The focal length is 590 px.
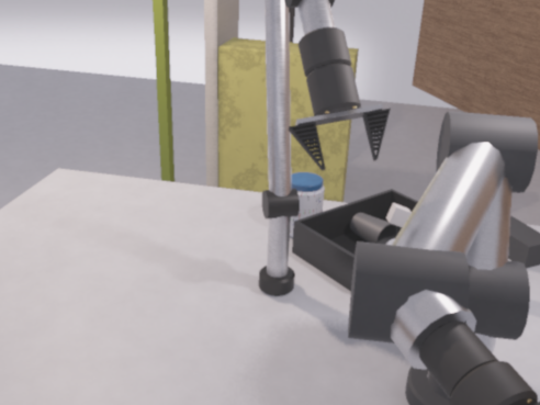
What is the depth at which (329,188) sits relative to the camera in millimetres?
2515

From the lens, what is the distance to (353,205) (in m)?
1.315

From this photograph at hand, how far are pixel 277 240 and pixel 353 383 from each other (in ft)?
0.955

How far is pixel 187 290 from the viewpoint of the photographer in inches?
44.06

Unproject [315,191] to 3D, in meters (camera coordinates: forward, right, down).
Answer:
(1.263, 0.097, -0.023)

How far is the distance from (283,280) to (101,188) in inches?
25.17

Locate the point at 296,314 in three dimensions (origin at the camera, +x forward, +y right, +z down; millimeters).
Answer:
(1060, 48, 201)

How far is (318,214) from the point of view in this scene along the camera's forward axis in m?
1.256

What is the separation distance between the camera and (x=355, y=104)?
713mm

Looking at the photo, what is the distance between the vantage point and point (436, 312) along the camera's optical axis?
0.566 meters

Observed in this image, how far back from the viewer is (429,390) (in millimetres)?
846

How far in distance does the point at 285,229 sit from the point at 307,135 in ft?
1.193

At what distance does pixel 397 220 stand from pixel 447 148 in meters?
0.464

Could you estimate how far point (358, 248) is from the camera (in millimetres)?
622

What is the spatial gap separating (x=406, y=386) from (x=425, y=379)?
1.20 inches

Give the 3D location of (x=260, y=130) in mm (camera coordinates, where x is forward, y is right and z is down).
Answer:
(2469, -38, -300)

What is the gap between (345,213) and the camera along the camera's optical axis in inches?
51.43
